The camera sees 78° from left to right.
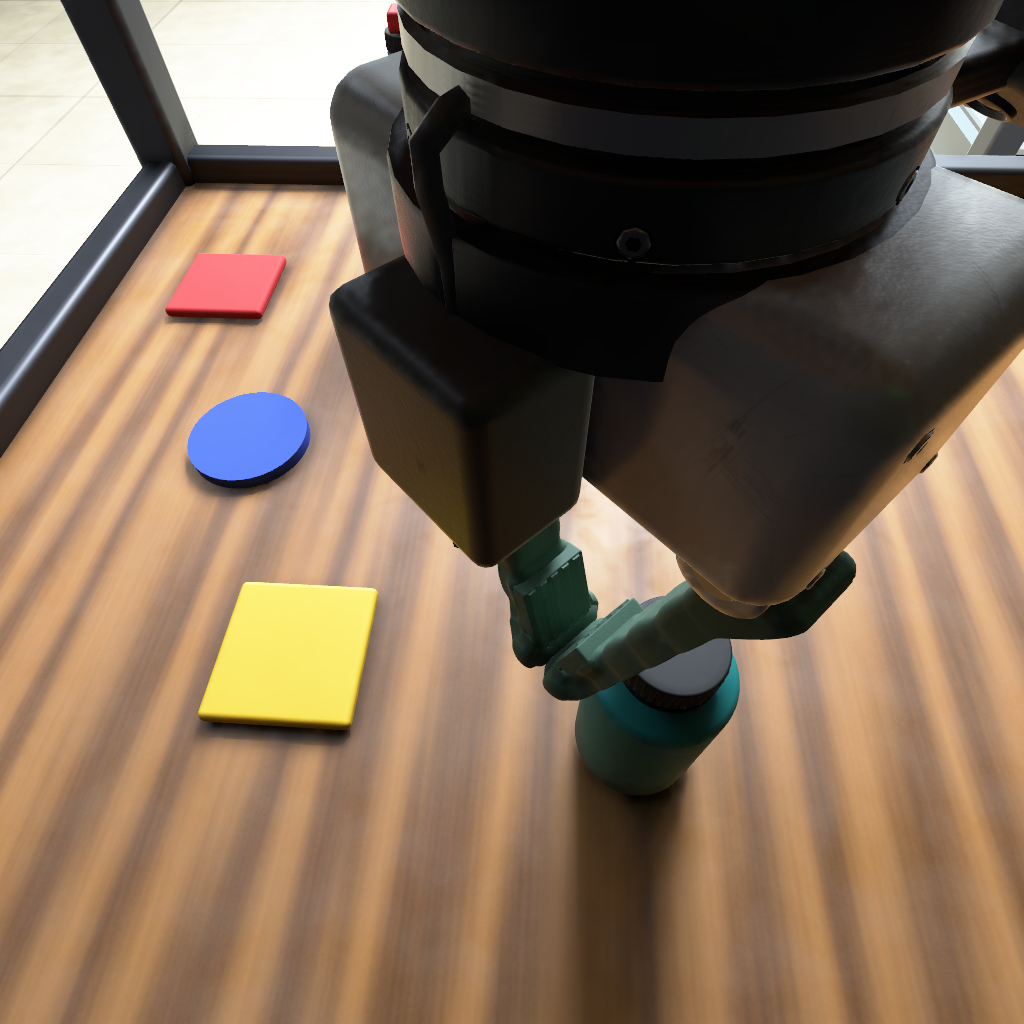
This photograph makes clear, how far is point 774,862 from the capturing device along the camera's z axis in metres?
0.32

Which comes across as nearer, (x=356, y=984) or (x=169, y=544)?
(x=356, y=984)

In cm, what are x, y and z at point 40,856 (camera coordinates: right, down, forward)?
(-24.7, 18.1, 33.1)

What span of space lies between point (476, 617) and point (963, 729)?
28.9 cm

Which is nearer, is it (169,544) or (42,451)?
(169,544)

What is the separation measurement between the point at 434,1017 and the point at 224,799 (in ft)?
0.50

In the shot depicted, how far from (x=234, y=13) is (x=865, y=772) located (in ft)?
14.83

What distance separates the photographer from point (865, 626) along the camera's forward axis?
1.302ft

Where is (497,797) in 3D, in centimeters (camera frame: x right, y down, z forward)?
(-0.8, 15.5, 34.4)

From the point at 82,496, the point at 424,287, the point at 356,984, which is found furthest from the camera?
the point at 82,496

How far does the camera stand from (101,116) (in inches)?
108.07

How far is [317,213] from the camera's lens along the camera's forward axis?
67.9cm

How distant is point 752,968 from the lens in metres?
0.30

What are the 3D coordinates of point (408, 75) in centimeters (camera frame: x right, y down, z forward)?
(-1.2, -4.9, 7.1)

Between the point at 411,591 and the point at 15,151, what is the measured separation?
329.3 cm

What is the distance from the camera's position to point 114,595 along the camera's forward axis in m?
0.42

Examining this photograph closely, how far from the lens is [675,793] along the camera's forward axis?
343 mm

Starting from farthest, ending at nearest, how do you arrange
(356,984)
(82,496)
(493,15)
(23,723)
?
(82,496)
(23,723)
(356,984)
(493,15)

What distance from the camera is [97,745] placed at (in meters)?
0.36

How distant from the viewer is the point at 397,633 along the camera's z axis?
40.0 cm

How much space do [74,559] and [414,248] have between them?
464mm

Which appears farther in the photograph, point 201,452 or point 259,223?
point 259,223

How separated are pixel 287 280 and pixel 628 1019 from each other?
0.62 m
